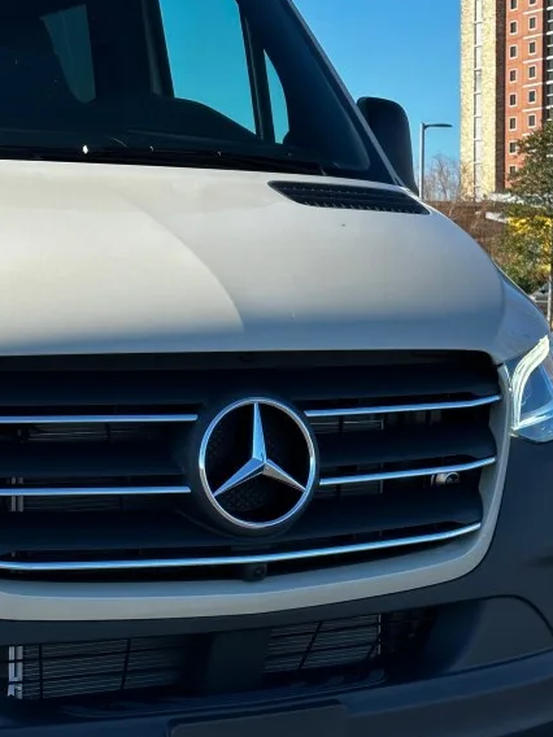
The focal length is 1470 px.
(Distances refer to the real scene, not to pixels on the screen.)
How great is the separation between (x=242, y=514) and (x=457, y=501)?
1.68ft

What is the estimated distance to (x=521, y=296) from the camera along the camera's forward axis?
3.38 meters

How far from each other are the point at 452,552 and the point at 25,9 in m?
1.92

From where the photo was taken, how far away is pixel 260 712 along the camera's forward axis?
2.60 meters

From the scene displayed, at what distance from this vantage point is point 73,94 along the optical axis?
12.0 feet

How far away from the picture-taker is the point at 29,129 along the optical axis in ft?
11.2

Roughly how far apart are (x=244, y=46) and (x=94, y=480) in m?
1.95

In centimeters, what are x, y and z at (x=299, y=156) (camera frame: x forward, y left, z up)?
(373, -6, 54)

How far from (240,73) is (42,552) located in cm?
190

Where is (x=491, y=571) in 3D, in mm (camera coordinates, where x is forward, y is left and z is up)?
(2878, -420, -397)

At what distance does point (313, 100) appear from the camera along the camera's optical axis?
13.1ft

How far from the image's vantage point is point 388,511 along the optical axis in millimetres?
2788

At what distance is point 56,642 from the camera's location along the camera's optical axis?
248cm

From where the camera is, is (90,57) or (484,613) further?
(90,57)

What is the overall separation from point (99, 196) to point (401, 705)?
1.17 metres

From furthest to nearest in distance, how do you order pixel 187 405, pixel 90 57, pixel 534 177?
pixel 534 177 > pixel 90 57 > pixel 187 405

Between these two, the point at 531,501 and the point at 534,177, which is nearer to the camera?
the point at 531,501

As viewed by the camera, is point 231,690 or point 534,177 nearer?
point 231,690

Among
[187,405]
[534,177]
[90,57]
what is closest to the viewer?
[187,405]

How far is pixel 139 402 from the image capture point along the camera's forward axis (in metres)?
2.55

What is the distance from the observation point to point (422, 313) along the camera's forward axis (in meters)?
2.90

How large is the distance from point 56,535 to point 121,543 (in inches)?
4.4

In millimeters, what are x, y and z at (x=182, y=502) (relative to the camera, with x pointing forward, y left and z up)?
(2580, 164, -235)
